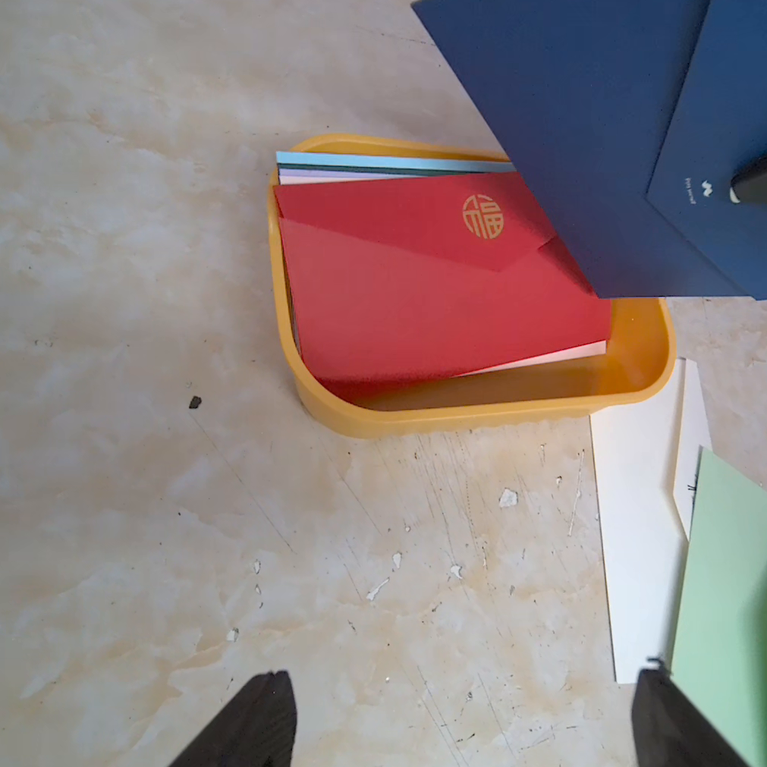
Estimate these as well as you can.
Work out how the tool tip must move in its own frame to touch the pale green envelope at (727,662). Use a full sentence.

The TCP reaches the pale green envelope at (727,662) after a tool-frame translation of 184 mm right, 205 mm down and 171 mm forward.

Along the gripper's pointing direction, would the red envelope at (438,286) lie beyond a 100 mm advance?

yes

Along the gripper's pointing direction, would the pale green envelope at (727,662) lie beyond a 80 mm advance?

yes

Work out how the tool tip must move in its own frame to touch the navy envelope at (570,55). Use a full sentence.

The TCP reaches the navy envelope at (570,55) after a tool-frame translation of 43 mm right, 113 mm up and 160 mm forward.

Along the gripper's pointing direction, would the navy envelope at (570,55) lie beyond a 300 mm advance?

no

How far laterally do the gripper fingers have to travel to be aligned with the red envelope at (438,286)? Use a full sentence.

For the fingers to line up with the red envelope at (438,286), the hand should shift 7 mm left.

